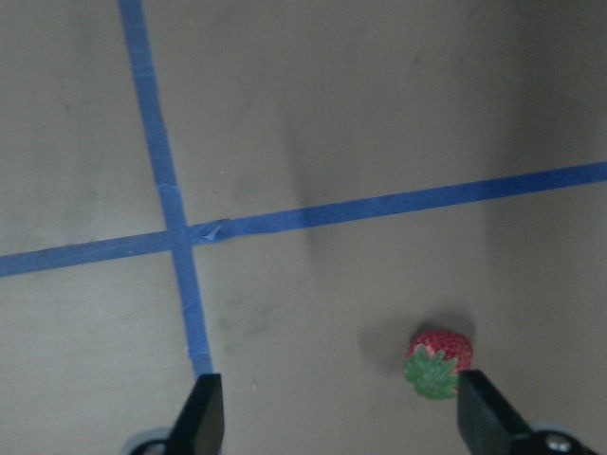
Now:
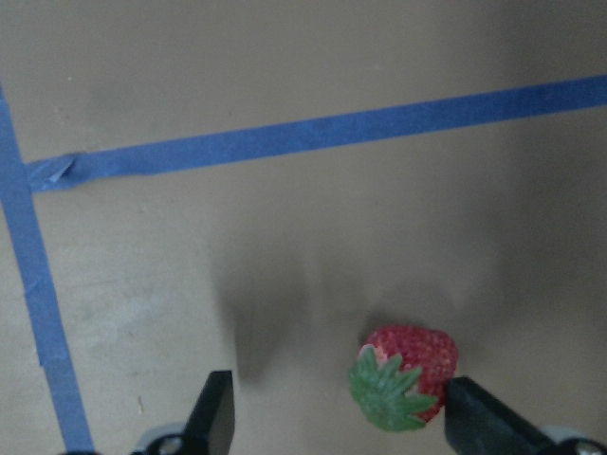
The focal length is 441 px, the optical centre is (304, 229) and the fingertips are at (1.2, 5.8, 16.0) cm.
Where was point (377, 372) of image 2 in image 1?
[429, 362]
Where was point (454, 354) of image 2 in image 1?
[471, 350]
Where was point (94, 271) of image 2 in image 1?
[230, 296]
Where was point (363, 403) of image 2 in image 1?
[419, 382]
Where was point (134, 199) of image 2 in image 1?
[259, 249]
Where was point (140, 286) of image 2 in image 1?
[260, 306]
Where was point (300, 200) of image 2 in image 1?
[369, 249]
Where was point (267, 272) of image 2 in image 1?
[345, 296]
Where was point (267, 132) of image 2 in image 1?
[349, 205]
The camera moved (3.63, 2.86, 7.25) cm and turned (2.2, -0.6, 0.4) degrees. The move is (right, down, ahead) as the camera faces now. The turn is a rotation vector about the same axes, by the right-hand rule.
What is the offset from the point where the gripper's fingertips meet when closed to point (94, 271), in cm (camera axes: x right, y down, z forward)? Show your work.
In image 1: (230, 296)
Lens distortion: small
With the camera's turn undone = (230, 296) rotated by (-2.2, 0.6, -0.4) degrees = (235, 314)
Disparity in x = 235 - 94 = 141 px
Pixels from centre = 235 - 304 = -69 px
Depth = (focal length * move right - pixels from centre * move ahead) / disparity = (441 * 3.63 - (-69) * 7.25) / 141 = (1600.83 - (-500.25)) / 141 = 2101.08 / 141 = 14.9 cm
Right of the camera = (x - centre x) * depth / focal length = (94 - 304) * 14.9 / 441 = -7.1 cm
Down from the camera = (y - centre y) * depth / focal length = (271 - 229) * 14.9 / 441 = 1.4 cm
From the fingertips = (right, down, depth) - fingertips = (-7.1, 1.4, 14.9) - (1.2, 5.8, 16.0) = (-8.3, -4.4, -1.1) cm
Between the fingers? no
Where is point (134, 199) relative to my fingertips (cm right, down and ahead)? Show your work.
In image 1: (259, 249)
Lens distortion: small
With the camera's turn undone = (259, 249) rotated by (-2.2, 0.6, -0.4) degrees = (264, 266)
Disparity in x = 264 - 134 = 130 px
Pixels from centre = 264 - 304 = -40 px
Depth = (focal length * move right - pixels from centre * move ahead) / disparity = (441 * 3.63 - (-40) * 7.25) / 130 = (1600.83 - (-290)) / 130 = 1890.83 / 130 = 14.5 cm
Right of the camera = (x - centre x) * depth / focal length = (134 - 304) * 14.5 / 441 = -5.6 cm
Down from the camera = (y - centre y) * depth / focal length = (199 - 229) * 14.5 / 441 = -1.0 cm
From the fingertips = (right, down, depth) - fingertips = (-5.6, -1.0, 14.5) - (1.2, 5.8, 16.0) = (-6.8, -6.8, -1.5) cm
Between the fingers? no
